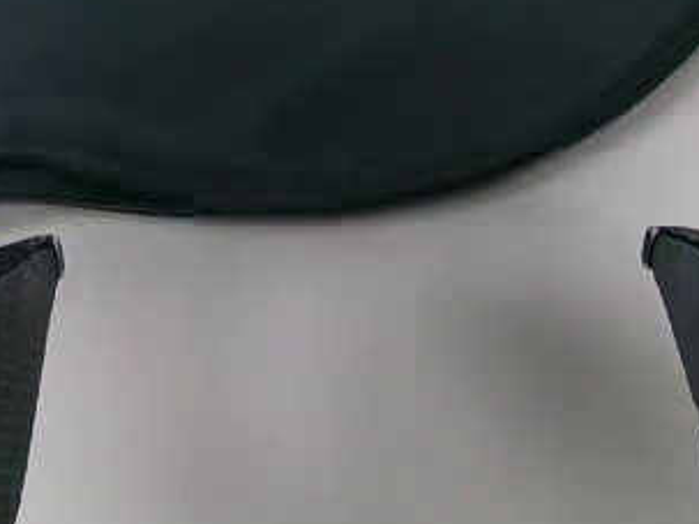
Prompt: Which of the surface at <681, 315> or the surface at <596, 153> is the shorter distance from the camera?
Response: the surface at <681, 315>

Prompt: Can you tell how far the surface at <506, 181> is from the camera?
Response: 172 millimeters

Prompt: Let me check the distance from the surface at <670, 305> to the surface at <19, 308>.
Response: 70 millimeters

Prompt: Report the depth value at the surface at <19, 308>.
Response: 88 millimeters

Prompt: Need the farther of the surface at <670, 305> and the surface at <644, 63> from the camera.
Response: the surface at <644, 63>

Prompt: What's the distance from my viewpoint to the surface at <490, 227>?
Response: 169 millimeters

